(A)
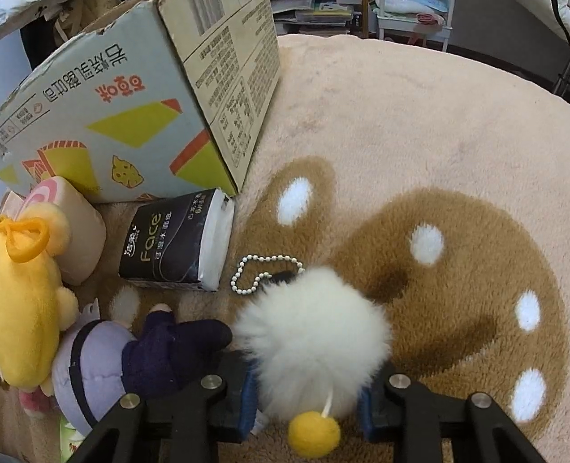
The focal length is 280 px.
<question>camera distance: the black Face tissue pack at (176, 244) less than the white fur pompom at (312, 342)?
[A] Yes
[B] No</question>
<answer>[B]</answer>
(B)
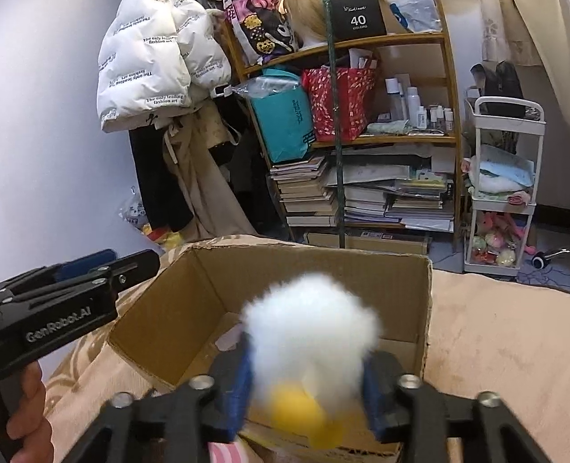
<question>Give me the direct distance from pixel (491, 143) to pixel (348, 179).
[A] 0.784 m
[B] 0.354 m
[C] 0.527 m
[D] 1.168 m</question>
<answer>[C]</answer>
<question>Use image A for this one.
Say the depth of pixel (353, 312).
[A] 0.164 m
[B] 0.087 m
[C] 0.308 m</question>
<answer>[B]</answer>
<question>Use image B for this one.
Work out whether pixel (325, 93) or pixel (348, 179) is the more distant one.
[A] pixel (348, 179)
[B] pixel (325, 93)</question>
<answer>[A]</answer>
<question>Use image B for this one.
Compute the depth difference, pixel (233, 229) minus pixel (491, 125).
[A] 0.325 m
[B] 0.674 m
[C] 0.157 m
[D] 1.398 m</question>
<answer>[B]</answer>
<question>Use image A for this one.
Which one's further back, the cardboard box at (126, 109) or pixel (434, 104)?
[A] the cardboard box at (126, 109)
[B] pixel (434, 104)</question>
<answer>[B]</answer>
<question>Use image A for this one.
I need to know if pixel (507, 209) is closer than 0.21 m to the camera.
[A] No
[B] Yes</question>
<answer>[B]</answer>
